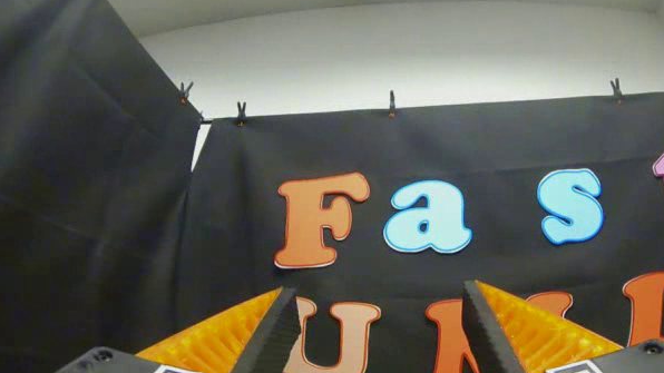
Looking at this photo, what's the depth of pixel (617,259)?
Looks like 21.0 inches.
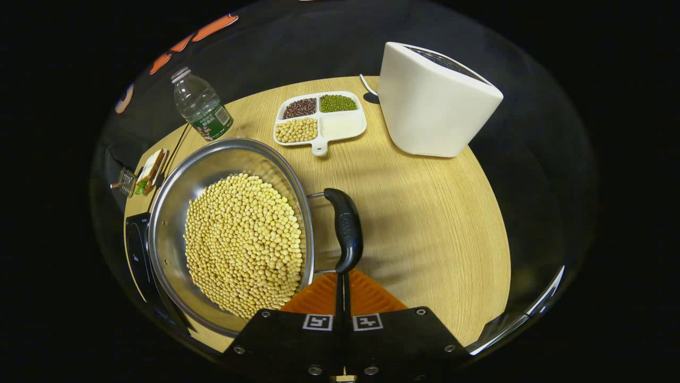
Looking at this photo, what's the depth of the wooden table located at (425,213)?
Looks like 8.0 inches.
